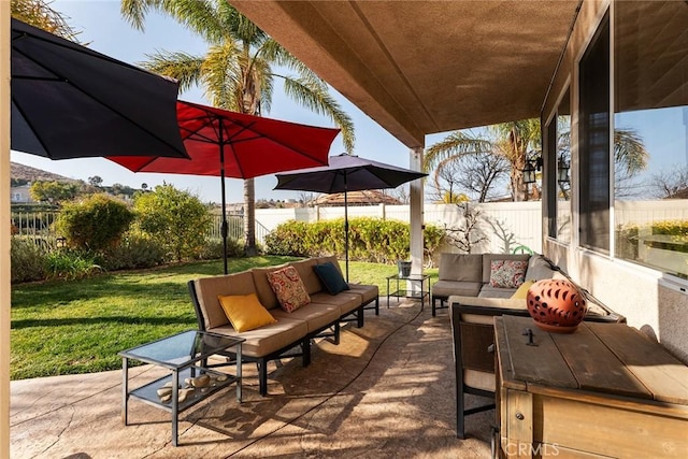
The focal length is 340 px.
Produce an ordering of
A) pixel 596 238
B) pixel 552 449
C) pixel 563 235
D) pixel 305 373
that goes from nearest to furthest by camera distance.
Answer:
pixel 552 449
pixel 596 238
pixel 305 373
pixel 563 235

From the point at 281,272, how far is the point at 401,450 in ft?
7.81

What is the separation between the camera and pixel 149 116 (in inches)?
82.9

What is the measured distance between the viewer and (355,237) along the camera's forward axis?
33.3 ft

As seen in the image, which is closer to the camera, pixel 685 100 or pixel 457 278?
pixel 685 100

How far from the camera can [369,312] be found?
5551mm

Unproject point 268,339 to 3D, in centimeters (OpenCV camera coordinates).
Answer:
(-65, 94, 294)

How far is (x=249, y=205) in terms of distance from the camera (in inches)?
419

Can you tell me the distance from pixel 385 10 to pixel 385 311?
417 cm

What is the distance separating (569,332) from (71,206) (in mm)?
9416

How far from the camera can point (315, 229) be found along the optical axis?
10.8m

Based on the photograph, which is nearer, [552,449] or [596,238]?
[552,449]

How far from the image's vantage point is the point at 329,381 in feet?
10.3

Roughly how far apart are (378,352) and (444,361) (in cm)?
72

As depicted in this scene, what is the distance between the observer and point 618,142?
226cm

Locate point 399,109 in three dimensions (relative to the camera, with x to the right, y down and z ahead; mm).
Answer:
(836, -1817, 5180)

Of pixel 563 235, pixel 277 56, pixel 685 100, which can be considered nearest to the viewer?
pixel 685 100

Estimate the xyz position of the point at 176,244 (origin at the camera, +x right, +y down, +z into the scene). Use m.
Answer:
(-4.48, 0.40, 9.20)

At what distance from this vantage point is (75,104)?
7.18 ft

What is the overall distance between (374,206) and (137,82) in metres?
8.67

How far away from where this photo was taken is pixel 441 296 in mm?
5109

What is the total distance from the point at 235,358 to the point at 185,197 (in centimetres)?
747
